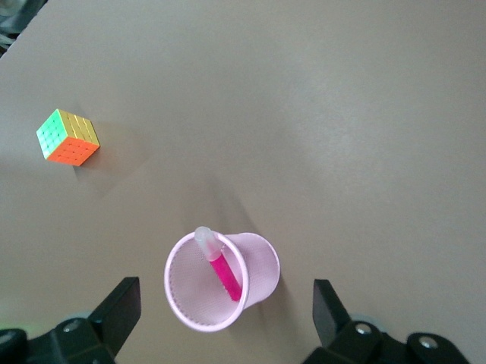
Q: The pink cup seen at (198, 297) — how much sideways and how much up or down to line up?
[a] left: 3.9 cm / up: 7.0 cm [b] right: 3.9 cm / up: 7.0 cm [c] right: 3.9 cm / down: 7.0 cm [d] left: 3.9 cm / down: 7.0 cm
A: d
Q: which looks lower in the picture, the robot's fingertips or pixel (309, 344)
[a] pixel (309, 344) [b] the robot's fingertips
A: a
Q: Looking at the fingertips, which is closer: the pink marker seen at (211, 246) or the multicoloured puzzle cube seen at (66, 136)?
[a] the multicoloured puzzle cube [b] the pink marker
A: b
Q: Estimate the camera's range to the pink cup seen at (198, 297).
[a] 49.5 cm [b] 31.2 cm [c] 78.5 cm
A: b
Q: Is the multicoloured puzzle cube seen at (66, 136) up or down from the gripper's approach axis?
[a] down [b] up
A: b
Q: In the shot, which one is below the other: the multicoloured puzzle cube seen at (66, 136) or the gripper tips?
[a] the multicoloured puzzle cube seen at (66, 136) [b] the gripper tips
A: b
